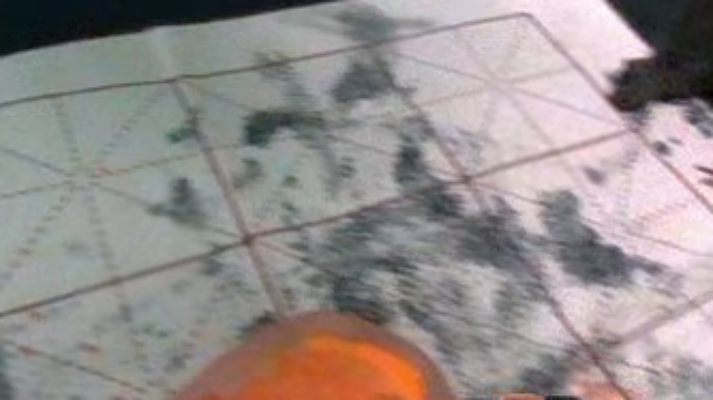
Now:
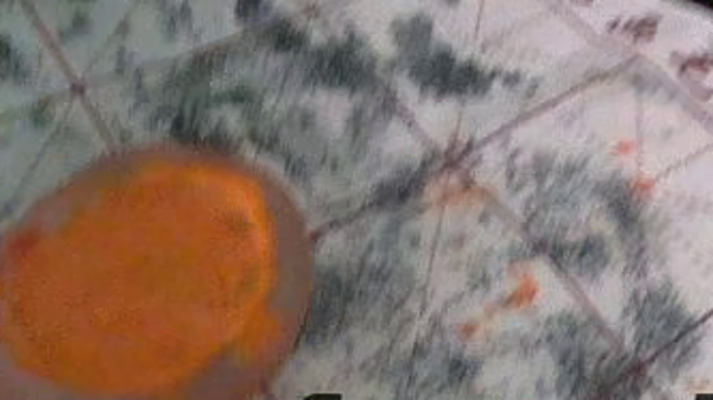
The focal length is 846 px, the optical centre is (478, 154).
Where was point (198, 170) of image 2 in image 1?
[359, 344]
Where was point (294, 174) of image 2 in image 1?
[444, 353]
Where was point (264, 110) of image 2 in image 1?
[417, 280]
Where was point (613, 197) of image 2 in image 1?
out of view
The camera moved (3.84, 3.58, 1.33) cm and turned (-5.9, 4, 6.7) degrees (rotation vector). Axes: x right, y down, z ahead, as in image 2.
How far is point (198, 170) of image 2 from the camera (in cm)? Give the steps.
Match in image 1: (359, 344)
Lens distortion: small
Corrected for the turn = (359, 344) rotated by (5.9, -4, -6.7) degrees = (319, 272)
Disparity in x = 319 - 198 = 121 px
Pixels from centre = 319 - 478 = -159 px
Depth = (focal length * move right - pixels from centre * move ahead) / disparity = (846 * 3.84 - (-159) * 1.33) / 121 = (3248.64 - (-211.47)) / 121 = 3460.11 / 121 = 28.6 cm
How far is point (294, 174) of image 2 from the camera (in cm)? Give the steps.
Match in image 1: (444, 353)
Lens distortion: small
Corrected for the turn = (444, 353) rotated by (5.9, -4, -6.7) degrees = (404, 270)
Disparity in x = 404 - 294 = 110 px
Pixels from centre = 404 - 478 = -74 px
Depth = (focal length * move right - pixels from centre * move ahead) / disparity = (846 * 3.84 - (-74) * 1.33) / 110 = (3248.64 - (-98.42)) / 110 = 3347.06 / 110 = 30.4 cm
